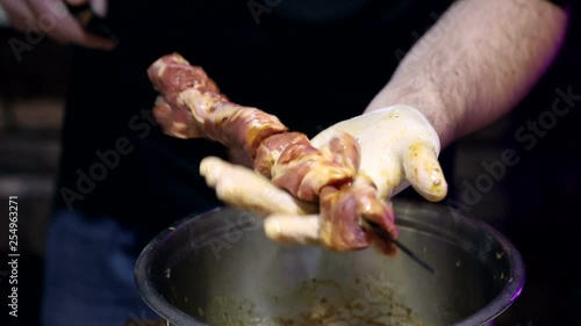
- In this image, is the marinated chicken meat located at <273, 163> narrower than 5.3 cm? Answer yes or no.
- No.
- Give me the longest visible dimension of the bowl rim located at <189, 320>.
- Roughly 28.8 cm.
